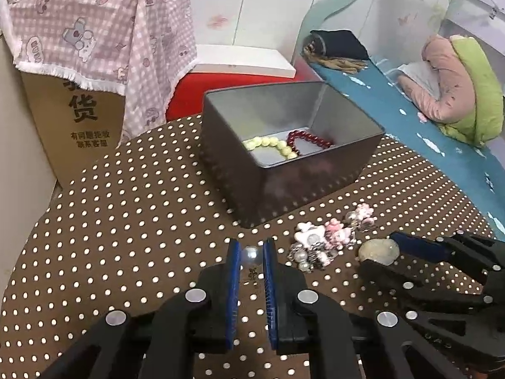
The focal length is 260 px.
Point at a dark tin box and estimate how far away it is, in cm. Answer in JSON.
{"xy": [263, 186], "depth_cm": 16.6}
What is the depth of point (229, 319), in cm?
6.9
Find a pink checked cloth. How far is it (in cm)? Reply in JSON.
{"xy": [111, 26], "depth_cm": 48.2}
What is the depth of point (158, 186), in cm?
21.4
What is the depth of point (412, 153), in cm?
33.4
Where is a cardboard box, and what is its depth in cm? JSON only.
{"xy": [79, 124], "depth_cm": 72.1}
